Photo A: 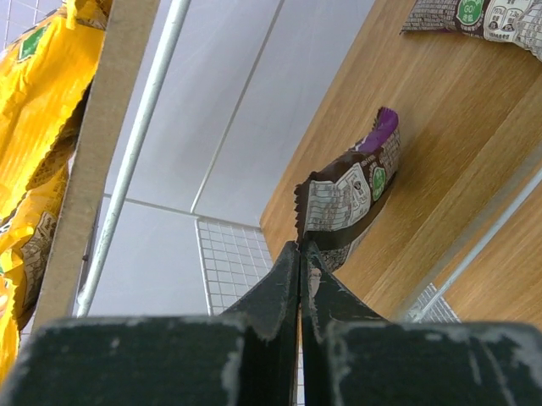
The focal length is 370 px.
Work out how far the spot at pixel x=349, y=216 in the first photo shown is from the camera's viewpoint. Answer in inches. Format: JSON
{"result_in": 6.1}
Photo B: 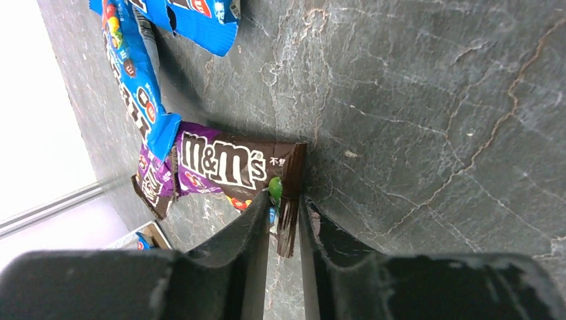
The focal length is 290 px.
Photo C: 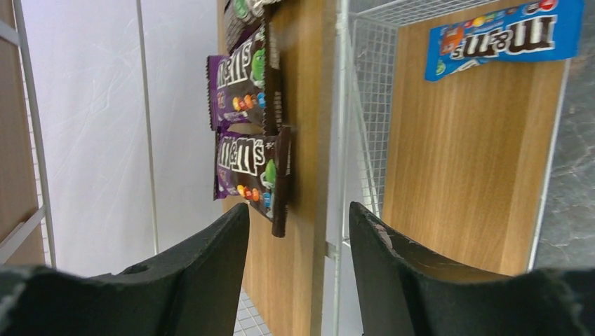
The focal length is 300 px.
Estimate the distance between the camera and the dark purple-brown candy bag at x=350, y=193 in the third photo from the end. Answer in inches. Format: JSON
{"result_in": 6.0}
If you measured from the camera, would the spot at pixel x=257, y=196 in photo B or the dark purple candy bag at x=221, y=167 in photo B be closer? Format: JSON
{"result": "spot at pixel x=257, y=196 in photo B"}
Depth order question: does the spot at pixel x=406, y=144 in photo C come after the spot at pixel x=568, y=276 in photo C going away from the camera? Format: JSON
{"result": true}
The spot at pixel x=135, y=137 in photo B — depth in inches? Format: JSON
{"result_in": 12.8}
